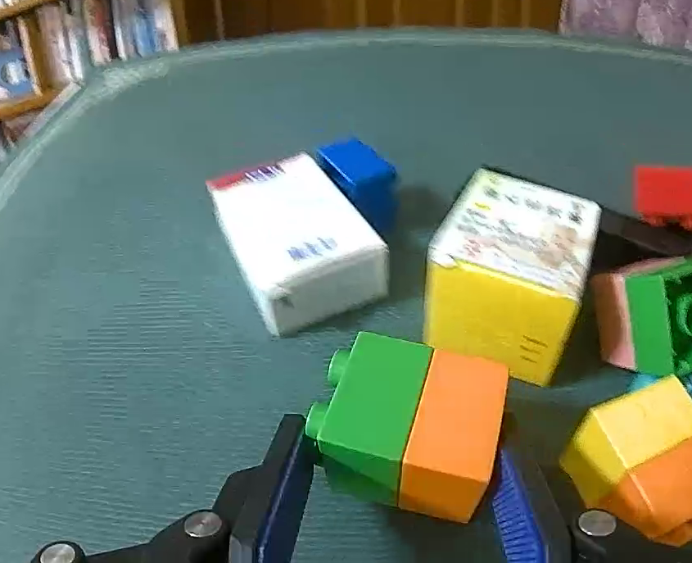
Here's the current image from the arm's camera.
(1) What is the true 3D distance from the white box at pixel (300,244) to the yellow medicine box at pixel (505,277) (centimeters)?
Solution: 7 cm.
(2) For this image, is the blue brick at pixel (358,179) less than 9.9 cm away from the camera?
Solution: No.
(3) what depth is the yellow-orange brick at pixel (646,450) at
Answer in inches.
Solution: 4 in.
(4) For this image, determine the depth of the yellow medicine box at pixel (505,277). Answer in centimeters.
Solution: 14 cm.
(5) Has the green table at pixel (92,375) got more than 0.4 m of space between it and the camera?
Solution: No.
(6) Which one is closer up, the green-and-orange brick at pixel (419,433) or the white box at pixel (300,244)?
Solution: The green-and-orange brick.
